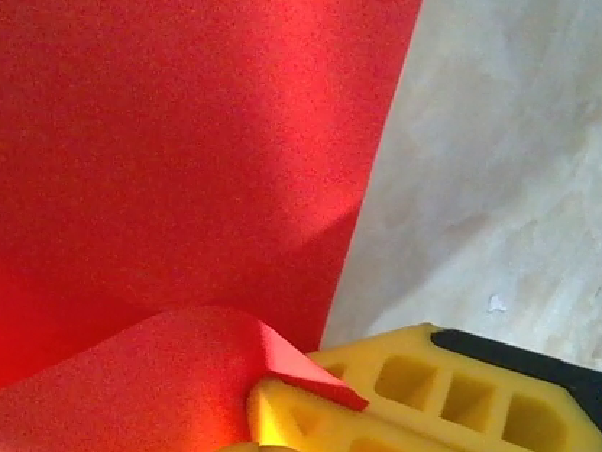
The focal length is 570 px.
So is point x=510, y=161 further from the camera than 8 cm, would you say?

yes

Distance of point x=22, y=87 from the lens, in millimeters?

about 68 mm

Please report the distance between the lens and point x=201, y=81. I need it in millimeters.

about 86 mm

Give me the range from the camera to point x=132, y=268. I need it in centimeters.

about 8.8 cm

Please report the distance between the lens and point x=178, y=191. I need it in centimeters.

about 8.9 cm

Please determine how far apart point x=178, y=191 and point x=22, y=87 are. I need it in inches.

about 1.1 in

